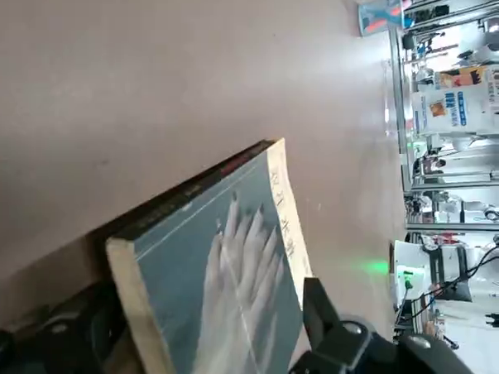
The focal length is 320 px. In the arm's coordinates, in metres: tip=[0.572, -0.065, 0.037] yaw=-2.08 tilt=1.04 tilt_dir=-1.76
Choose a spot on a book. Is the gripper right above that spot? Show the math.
Book: pixel (211, 268)
Spot straight below the gripper: (206, 282)
Offset right in the picture ≈ 0.006 m
Offset up in the picture ≈ 0.007 m
Picture right, in the arm's axes = (cos(yaw), sin(yaw)) = (cos(-2.08), sin(-2.08)) = (-0.487, -0.873)
Picture up, in the arm's axes = (-sin(yaw), cos(yaw)) = (0.873, -0.487)
Move = offset right × picture right + offset up × picture up = 0.006 × (-0.487, -0.873) + 0.007 × (0.873, -0.487) = (0.003, -0.009) m
Goal = tip + move = (0.572, -0.065) + (0.003, -0.009) = (0.575, -0.074) m
Distance to move = √(0.003² + (-0.009)²) = 0.009 m
Lined up (within 0.02 m)? 0.009 < 0.02, so yes
